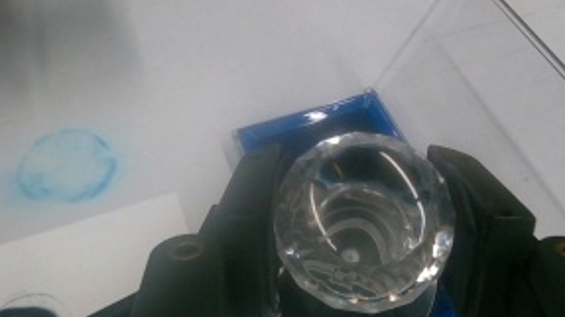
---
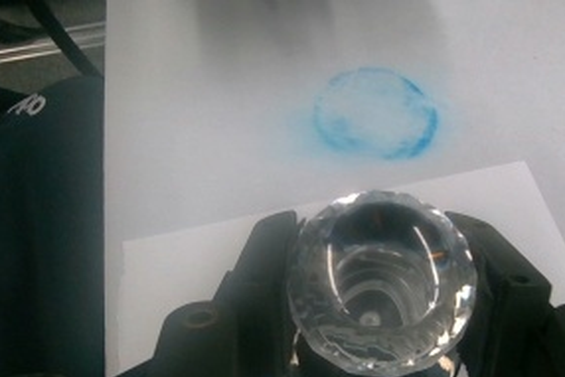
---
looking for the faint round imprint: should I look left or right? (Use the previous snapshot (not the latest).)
Left
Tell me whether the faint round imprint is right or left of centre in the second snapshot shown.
Right
